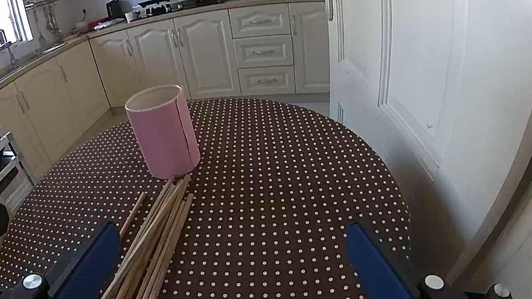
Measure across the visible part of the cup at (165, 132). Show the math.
Physical span ~ 7.7 cm
Edge pixels: (136, 140), (192, 125)
Span in the image = sqrt((192 - 136)**2 + (140 - 125)**2) = 58 px
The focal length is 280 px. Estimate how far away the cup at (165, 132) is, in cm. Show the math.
Distance = focal length * physical span / span in the image = 280 * 7.7 / 58 = 37.2 cm
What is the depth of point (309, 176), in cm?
34.3
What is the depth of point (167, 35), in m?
1.847
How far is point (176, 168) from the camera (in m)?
0.372
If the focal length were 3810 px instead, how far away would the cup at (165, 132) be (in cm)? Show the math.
Distance = focal length * physical span / span in the image = 3810 * 7.7 / 58 = 505.8 cm
